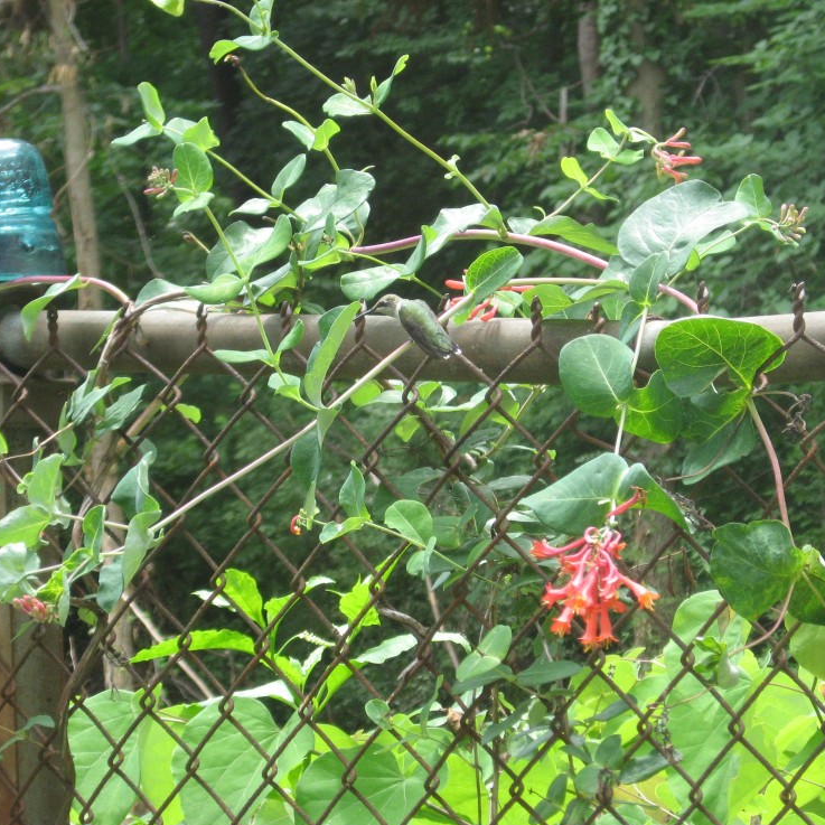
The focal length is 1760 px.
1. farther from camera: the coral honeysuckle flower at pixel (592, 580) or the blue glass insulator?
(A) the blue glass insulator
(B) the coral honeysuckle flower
A
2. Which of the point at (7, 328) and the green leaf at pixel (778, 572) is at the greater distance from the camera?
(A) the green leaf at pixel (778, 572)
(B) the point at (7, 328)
B
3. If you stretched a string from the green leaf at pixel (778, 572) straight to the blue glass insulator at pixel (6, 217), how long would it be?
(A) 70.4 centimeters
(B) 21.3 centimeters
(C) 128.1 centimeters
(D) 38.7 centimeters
A
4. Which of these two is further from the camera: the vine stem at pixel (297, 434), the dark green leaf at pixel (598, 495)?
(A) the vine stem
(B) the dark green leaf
A
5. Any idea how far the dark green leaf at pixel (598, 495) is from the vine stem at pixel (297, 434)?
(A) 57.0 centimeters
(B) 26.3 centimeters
B
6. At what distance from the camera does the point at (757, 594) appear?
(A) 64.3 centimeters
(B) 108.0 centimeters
B
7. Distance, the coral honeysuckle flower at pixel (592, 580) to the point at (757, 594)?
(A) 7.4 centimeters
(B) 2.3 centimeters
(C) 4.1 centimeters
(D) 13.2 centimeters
D
